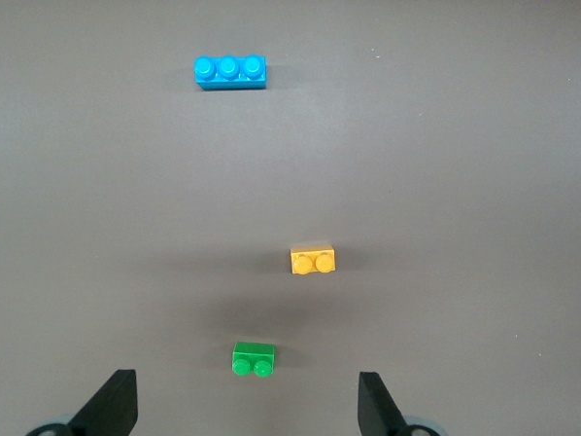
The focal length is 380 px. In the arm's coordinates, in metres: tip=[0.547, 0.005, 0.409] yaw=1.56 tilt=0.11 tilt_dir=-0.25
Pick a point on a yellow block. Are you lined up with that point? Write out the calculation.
Yellow block: at (307, 260)
Spot straight below the gripper: (273, 225)
Gap right in the image ≈ 0.048 m
Gap up in the image ≈ -0.043 m
Image right, in the arm's axes = (cos(yaw), sin(yaw)) = (cos(1.56), sin(1.56)) = (0.011, 1.000)
Image up, in the arm's axes = (-sin(yaw), cos(yaw)) = (-1.000, 0.011)
Move = gap right · image right + gap up · image up = 0.048 · (0.011, 1.000) + (-0.043) · (-1.000, 0.011) = (0.044, 0.048) m
New position = tip + move = (0.547, 0.005) + (0.044, 0.048) = (0.591, 0.053) m
Distance to move = √(0.044² + 0.048²) = 0.065 m
Lined up (within 0.02 m)? 0.065 ≥ 0.02, so no
